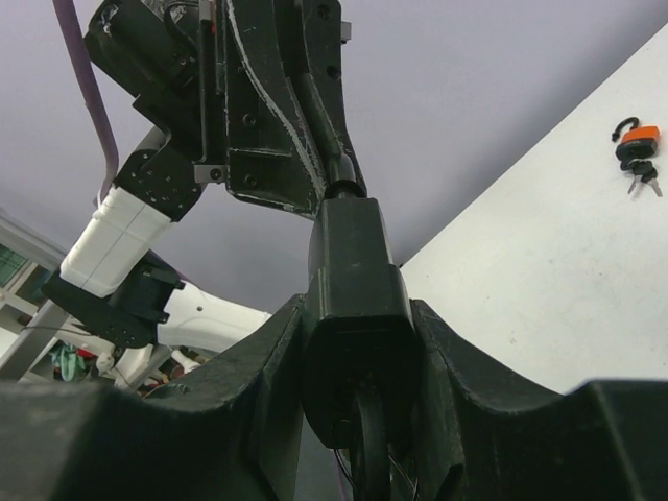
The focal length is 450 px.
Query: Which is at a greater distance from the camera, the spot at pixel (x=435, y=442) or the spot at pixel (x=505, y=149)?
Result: spot at pixel (x=505, y=149)
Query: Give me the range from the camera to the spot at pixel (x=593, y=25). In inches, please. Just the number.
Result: 28.1
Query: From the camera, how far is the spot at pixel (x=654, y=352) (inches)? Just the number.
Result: 16.5
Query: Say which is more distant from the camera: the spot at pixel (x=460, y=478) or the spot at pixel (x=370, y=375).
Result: spot at pixel (x=370, y=375)
